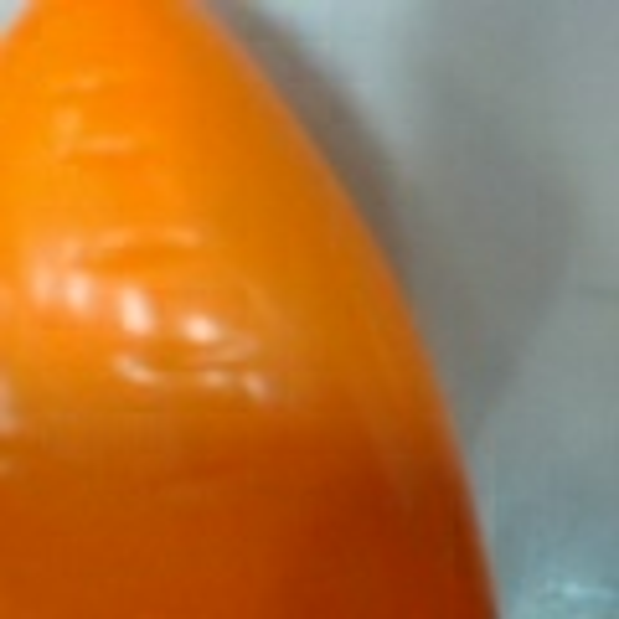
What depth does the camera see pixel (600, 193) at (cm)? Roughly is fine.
Estimated at 10cm.
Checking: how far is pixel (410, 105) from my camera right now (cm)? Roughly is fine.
Somewhere near 11cm.
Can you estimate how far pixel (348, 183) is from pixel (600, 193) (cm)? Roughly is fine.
About 3cm.
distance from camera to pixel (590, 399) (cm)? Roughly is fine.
Close to 11cm.
